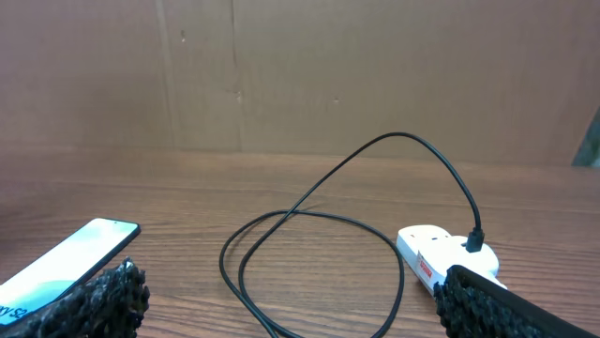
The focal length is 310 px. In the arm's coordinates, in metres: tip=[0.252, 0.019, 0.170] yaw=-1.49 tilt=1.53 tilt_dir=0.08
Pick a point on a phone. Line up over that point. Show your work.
Phone: at (78, 257)
Spot straight below the gripper: below the picture
Offset right in the picture ≈ -0.254 m
Offset up in the picture ≈ 0.194 m
Picture right, in the arm's axes = (cos(yaw), sin(yaw)) = (cos(-1.49), sin(-1.49)) = (0.081, -0.997)
Picture up, in the arm's axes = (-sin(yaw), cos(yaw)) = (0.997, 0.081)
Move = offset right · picture right + offset up · picture up = -0.254 · (0.081, -0.997) + 0.194 · (0.997, 0.081) = (0.173, 0.269) m
New position = tip + move = (0.252, 0.019) + (0.173, 0.269) = (0.425, 0.288) m
Distance to move = √(0.173² + 0.269²) = 0.320 m
Already lined up (within 0.02 m)? 0.320 ≥ 0.02, so no
